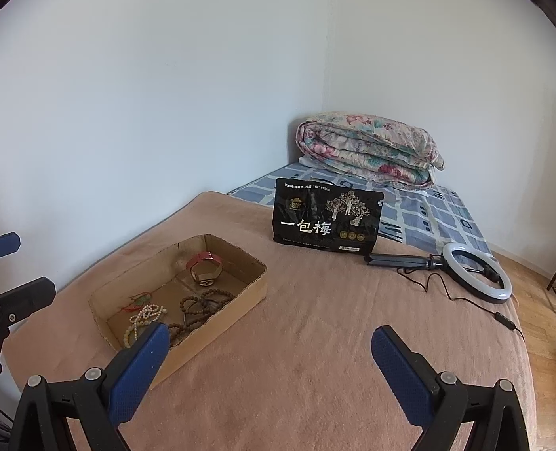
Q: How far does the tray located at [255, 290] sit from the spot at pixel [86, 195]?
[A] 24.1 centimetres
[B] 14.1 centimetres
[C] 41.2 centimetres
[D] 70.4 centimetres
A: C
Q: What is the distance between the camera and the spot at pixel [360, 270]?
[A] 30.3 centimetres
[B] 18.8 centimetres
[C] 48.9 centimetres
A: C
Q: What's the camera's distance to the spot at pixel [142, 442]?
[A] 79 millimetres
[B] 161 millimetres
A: B
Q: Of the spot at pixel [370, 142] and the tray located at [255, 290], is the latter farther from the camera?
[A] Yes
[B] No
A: B
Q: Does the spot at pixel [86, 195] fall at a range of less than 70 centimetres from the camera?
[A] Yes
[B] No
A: A
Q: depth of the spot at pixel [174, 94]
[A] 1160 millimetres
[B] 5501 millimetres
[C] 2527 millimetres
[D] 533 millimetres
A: D
